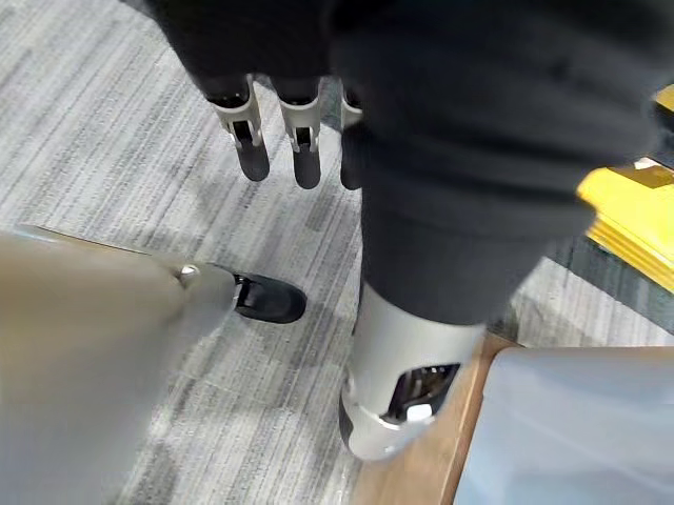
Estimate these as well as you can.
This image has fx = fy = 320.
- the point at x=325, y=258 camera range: 572 mm.
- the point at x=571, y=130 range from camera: 49 mm.
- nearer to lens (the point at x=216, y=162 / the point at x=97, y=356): The point at x=97, y=356.
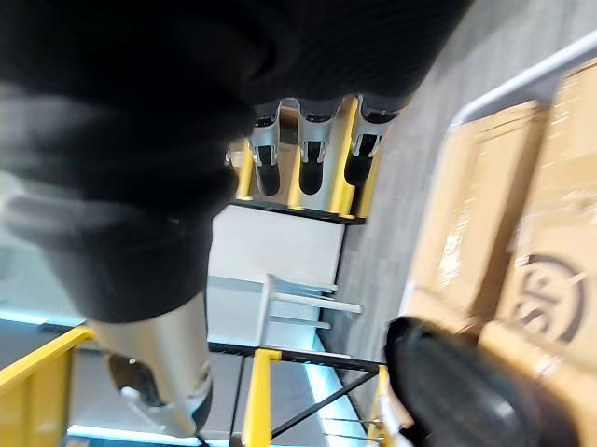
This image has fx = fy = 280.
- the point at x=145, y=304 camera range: 74 mm.
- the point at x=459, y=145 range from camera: 419 mm.
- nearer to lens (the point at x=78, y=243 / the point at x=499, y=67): The point at x=78, y=243.
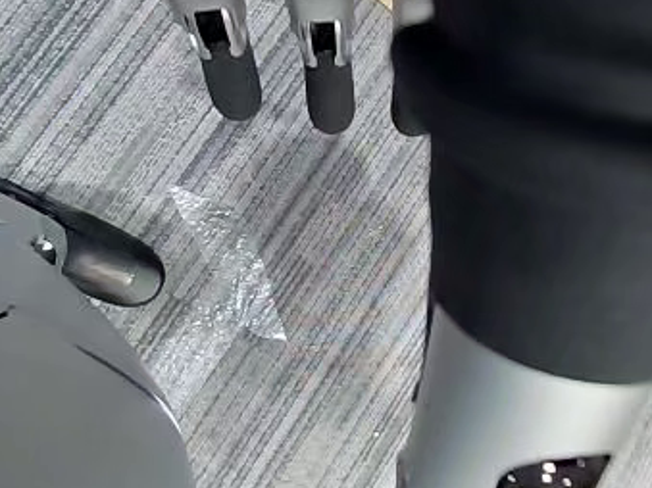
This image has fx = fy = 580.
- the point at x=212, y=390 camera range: 621 mm.
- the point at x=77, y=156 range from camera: 590 mm.
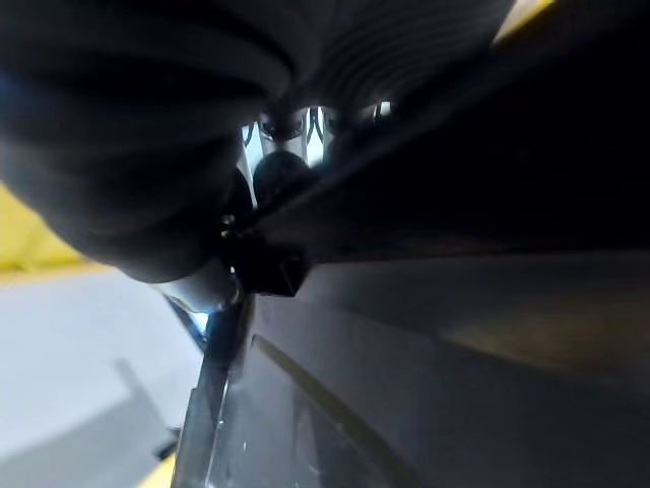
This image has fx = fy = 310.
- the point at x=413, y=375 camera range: 69 mm.
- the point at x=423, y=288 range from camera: 71 mm.
